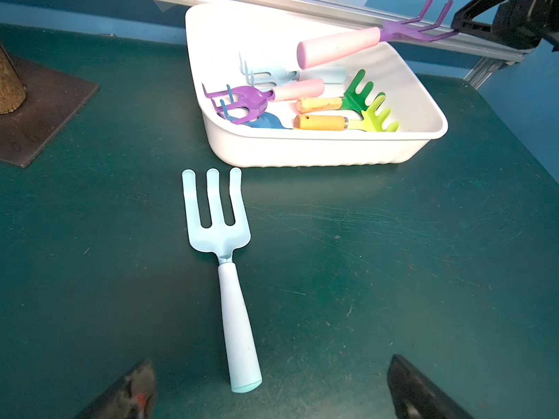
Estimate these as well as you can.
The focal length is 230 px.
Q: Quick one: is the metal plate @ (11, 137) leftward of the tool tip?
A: yes
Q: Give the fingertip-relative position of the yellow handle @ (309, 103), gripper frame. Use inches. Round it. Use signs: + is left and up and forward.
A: (-2, +3, +13)
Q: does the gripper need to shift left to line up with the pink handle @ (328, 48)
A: no
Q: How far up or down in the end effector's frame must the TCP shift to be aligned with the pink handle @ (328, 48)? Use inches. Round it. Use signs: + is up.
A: +6
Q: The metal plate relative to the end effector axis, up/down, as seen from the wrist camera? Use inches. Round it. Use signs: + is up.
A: +2
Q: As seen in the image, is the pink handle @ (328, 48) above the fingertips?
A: yes
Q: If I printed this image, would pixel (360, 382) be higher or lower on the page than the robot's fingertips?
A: lower
